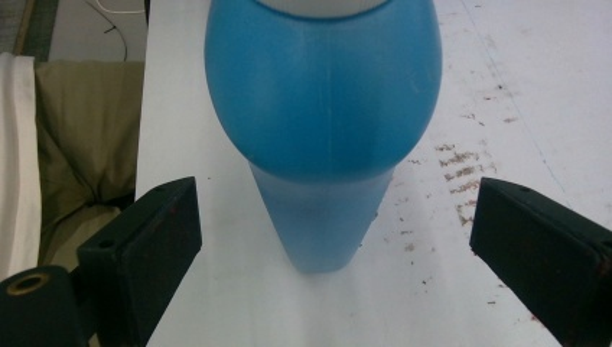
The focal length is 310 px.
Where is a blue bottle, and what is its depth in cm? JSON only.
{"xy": [324, 75], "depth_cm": 5.2}
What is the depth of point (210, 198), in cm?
22.1
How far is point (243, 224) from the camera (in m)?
0.213
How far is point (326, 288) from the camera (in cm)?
19.5
